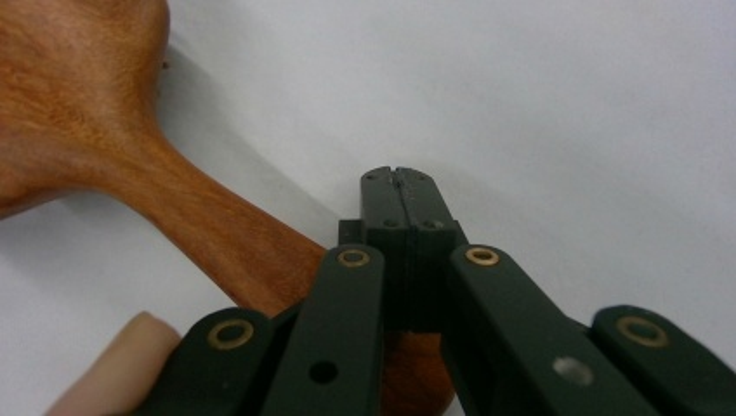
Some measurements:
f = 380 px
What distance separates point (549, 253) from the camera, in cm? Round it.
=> 11 centimeters
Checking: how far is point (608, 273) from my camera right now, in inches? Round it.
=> 4 inches
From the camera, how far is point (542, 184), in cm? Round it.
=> 11 centimeters
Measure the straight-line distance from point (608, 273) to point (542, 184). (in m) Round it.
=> 0.03 meters
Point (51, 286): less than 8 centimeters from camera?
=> no
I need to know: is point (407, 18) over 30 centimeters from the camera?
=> no
